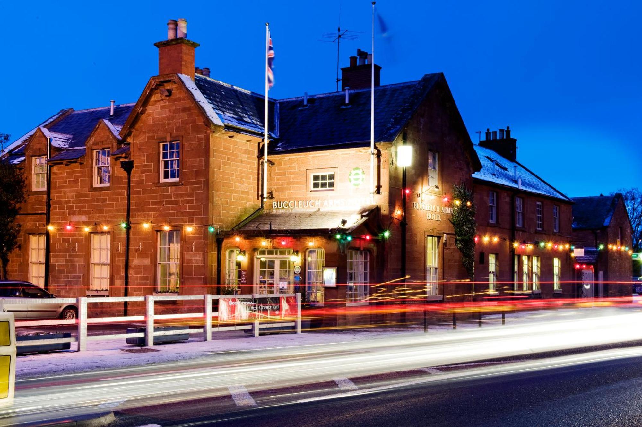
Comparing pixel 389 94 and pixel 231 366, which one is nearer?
pixel 231 366

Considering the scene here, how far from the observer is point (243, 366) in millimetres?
13586

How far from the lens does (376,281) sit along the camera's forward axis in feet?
86.3

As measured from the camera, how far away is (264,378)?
1197cm

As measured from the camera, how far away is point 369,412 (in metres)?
9.00

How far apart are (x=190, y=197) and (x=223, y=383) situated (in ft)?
51.8

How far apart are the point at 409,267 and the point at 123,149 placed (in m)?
11.9

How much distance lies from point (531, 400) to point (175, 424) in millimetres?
4808

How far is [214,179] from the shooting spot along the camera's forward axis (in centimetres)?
2614

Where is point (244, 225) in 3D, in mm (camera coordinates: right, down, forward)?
(-2831, 441, 27094)

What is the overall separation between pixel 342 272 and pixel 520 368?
39.3ft

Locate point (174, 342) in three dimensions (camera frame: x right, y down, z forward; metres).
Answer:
(-3.60, 3.16, 17.88)

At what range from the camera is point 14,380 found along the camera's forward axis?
10.5m

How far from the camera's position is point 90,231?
28922 mm

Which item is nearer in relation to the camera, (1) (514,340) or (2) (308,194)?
(1) (514,340)

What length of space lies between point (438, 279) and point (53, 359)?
60.0 ft

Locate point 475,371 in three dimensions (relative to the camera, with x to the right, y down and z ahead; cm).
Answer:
(272, 279, 1284)

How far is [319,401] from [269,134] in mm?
20503

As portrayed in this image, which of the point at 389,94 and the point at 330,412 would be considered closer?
the point at 330,412

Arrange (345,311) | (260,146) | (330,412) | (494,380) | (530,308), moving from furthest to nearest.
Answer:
(530,308)
(260,146)
(345,311)
(494,380)
(330,412)

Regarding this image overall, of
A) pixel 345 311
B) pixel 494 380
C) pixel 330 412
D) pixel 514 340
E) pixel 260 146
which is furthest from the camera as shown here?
pixel 260 146

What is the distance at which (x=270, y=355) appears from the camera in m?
15.4

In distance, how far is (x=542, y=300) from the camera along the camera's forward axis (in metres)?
33.5
